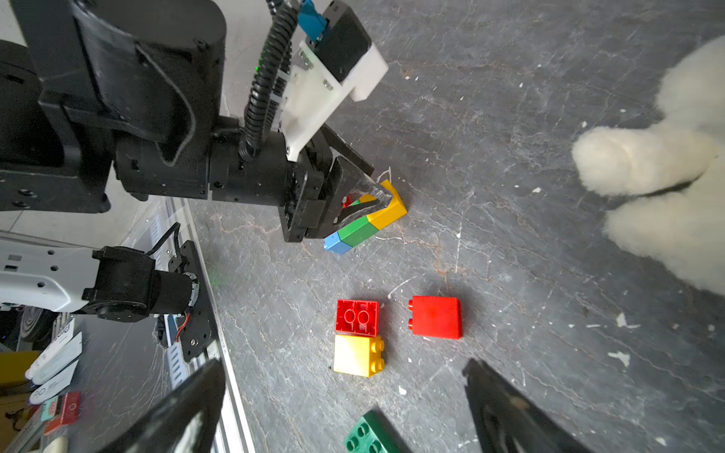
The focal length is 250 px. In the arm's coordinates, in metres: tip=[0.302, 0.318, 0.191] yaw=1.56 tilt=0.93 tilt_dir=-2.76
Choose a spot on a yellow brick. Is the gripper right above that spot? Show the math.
Yellow brick: at (355, 355)
Going straight down, the gripper lands at: (434, 350)
Offset right in the picture ~ -0.069 m
Offset up in the picture ~ -0.006 m
Picture right, in the arm's axes = (cos(yaw), sin(yaw)) = (cos(1.56), sin(1.56)) = (0.011, 1.000)
Picture up, in the arm's axes = (-sin(yaw), cos(yaw)) = (-1.000, 0.011)
Move = offset right * picture right + offset up * picture up = -0.069 * (0.011, 1.000) + (-0.006) * (-1.000, 0.011) = (0.005, -0.069) m
Target = tip + move = (0.302, 0.318) + (0.005, -0.069) = (0.307, 0.249) m
Length of the move = sqrt(0.005**2 + (-0.069)**2) = 0.069 m
Lined up (within 0.02 m)? 0.069 >= 0.02, so no
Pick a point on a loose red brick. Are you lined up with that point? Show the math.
Loose red brick: at (435, 317)
Going straight down, the gripper lands at: (434, 350)
Offset right in the picture ~ 0.010 m
Offset up in the picture ~ 0.025 m
Picture right, in the arm's axes = (cos(yaw), sin(yaw)) = (cos(1.56), sin(1.56)) = (0.011, 1.000)
Picture up, in the arm's axes = (-sin(yaw), cos(yaw)) = (-1.000, 0.011)
Move = offset right * picture right + offset up * picture up = 0.010 * (0.011, 1.000) + 0.025 * (-1.000, 0.011) = (-0.025, 0.010) m
Target = tip + move = (0.302, 0.318) + (-0.025, 0.010) = (0.277, 0.328) m
Length of the move = sqrt((-0.025)**2 + 0.010**2) = 0.027 m
Lined up (within 0.02 m)? 0.027 >= 0.02, so no
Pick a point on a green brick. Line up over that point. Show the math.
Green brick: at (367, 435)
Going straight down, the gripper lands at: (434, 350)
Offset right in the picture ~ -0.063 m
Offset up in the picture ~ -0.068 m
Picture right, in the arm's axes = (cos(yaw), sin(yaw)) = (cos(1.56), sin(1.56)) = (0.011, 1.000)
Picture up, in the arm's axes = (-sin(yaw), cos(yaw)) = (-1.000, 0.011)
Move = offset right * picture right + offset up * picture up = -0.063 * (0.011, 1.000) + (-0.068) * (-1.000, 0.011) = (0.067, -0.064) m
Target = tip + move = (0.302, 0.318) + (0.067, -0.064) = (0.369, 0.254) m
Length of the move = sqrt(0.067**2 + (-0.064)**2) = 0.093 m
Lined up before moving (within 0.02 m)? 0.093 >= 0.02, so no
